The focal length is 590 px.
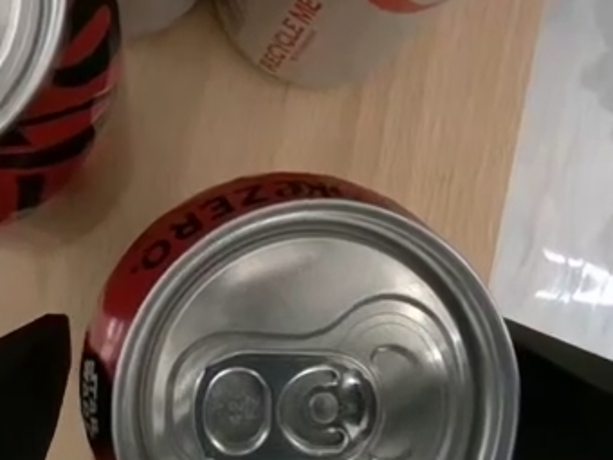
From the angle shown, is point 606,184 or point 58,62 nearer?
point 58,62

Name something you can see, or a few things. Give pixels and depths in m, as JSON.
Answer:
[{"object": "red Coca-Cola Zero can", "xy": [305, 385], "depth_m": 0.078}]

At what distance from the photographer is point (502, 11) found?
229mm

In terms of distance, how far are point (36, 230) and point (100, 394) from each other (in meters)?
0.12

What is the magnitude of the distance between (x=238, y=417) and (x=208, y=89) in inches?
5.63

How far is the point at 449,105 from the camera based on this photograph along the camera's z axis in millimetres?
222

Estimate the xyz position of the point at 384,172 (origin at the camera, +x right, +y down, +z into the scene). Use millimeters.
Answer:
(26, -20, 214)

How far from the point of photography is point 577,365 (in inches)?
3.52

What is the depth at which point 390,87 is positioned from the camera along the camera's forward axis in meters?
0.22

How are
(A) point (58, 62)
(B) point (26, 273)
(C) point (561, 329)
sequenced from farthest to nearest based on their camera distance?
1. (C) point (561, 329)
2. (B) point (26, 273)
3. (A) point (58, 62)

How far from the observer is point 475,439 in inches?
3.25

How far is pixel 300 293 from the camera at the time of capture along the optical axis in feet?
0.26

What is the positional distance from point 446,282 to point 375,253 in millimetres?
10

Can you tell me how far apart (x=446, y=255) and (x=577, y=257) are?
0.762 ft

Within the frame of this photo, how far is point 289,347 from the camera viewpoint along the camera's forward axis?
0.08 meters

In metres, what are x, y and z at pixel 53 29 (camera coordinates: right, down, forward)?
(-0.032, -0.025, 0.069)

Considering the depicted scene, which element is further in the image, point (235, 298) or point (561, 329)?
point (561, 329)

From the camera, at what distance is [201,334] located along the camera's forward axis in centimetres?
7.5
